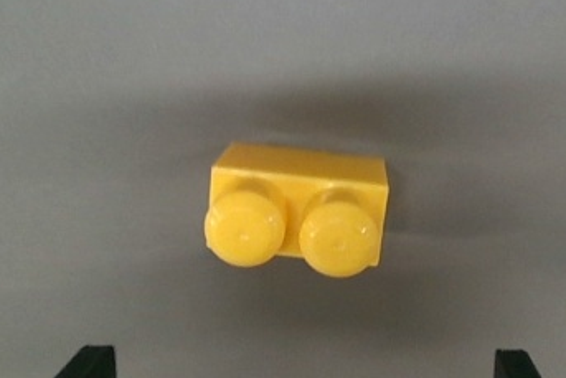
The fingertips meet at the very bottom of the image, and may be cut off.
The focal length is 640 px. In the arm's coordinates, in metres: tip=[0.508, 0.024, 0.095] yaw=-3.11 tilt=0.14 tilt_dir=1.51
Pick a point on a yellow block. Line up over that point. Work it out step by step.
Yellow block: at (299, 208)
Going straight down, the gripper lands at: (318, 274)
Offset right in the image: about -0.006 m
Offset up in the image: about 0.017 m
Image right, in the arm's axes = (cos(yaw), sin(yaw)) = (cos(-3.11), sin(-3.11)) = (-1.000, -0.032)
Image up, in the arm's axes = (-sin(yaw), cos(yaw)) = (0.032, -1.000)
Move = offset right * image right + offset up * image up = -0.006 * (-1.000, -0.032) + 0.017 * (0.032, -1.000) = (0.007, -0.017) m
Target = tip + move = (0.508, 0.024) + (0.007, -0.017) = (0.515, 0.007) m
Distance to move = sqrt(0.007^2 + (-0.017)^2) = 0.018 m
Lined up to begin with (within 0.02 m)? 0.018 < 0.02, so yes
